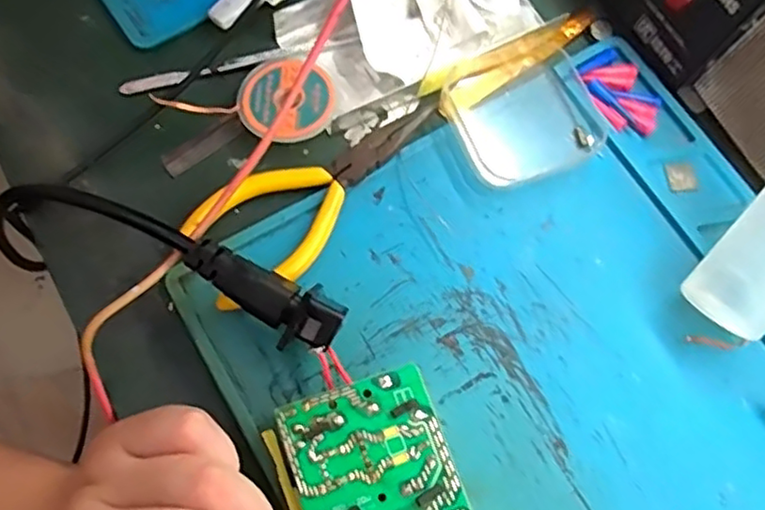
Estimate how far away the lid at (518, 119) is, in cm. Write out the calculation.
Edges: (461, 143), (593, 104)
Actual size ≈ 6.3 cm
Size in pixels = √((593 − 461)² + (143 − 104)²) = 138 px
Focal length ≈ 650 px
Depth = focal length × actual size ÷ size in pixels = 650 × 6.3 ÷ 138 = 29.7 cm
